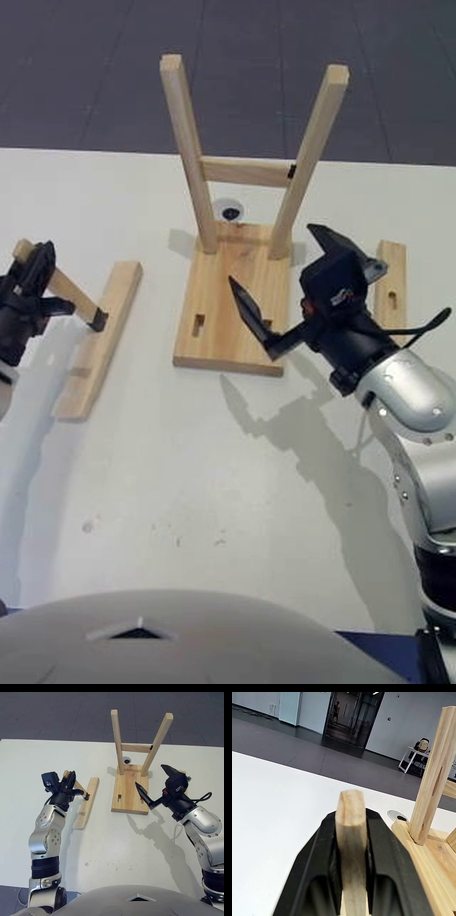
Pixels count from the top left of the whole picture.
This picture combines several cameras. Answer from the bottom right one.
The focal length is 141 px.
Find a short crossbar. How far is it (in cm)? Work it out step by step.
Pixel: (352, 832)
Opposite edges: (340, 853), (365, 852)
Size in the image = √((365 − 340)² + (853 − 852)²) = 25 px
True size ≈ 1.1 cm
Depth = focal length × true size ÷ size in the image = 141 × 1.1 ÷ 25 = 6.2 cm
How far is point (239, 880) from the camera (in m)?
0.149
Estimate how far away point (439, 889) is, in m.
0.203
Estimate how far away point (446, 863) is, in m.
0.261
